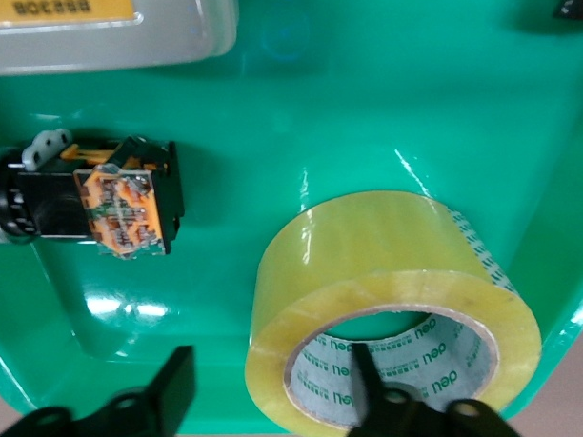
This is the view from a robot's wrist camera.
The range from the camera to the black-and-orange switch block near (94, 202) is 4.7 inches.
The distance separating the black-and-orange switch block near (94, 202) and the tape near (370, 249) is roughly 3.6 inches.
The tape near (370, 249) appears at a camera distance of 4.8 inches.
